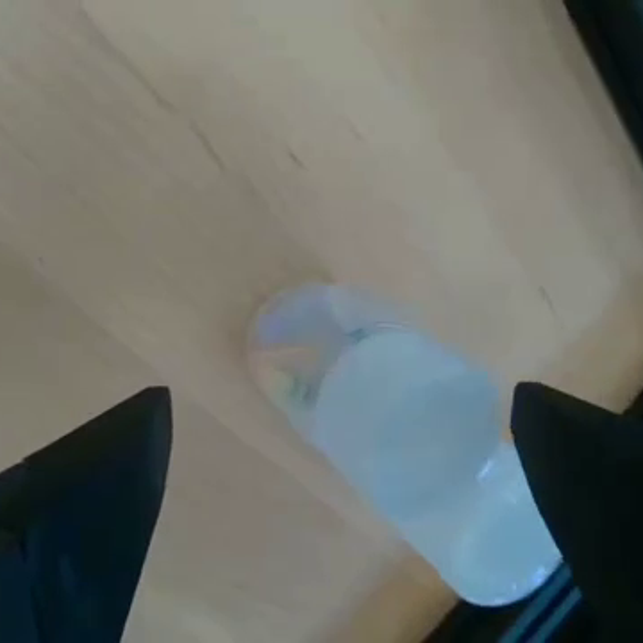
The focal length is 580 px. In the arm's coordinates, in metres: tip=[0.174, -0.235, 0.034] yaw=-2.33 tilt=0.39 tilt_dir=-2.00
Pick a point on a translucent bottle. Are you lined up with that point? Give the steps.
Translucent bottle: pixel (404, 454)
Going straight down, the gripper lands at: (342, 421)
Gap right in the picture: about 0.008 m
Gap up in the picture: about -0.004 m
Picture right, in the arm's axes = (cos(yaw), sin(yaw)) = (cos(-2.33), sin(-2.33)) = (-0.688, -0.725)
Picture up, in the arm's axes = (-sin(yaw), cos(yaw)) = (0.725, -0.688)
Move = gap right * picture right + gap up * picture up = 0.008 * (-0.688, -0.725) + (-0.004) * (0.725, -0.688) = (-0.008, -0.003) m
Goal = tip + move = (0.174, -0.235) + (-0.008, -0.003) = (0.166, -0.238) m
Length of the move = sqrt((-0.008)^2 + (-0.003)^2) = 0.009 m
Lined up (within 0.02 m)? 0.009 < 0.02, so yes
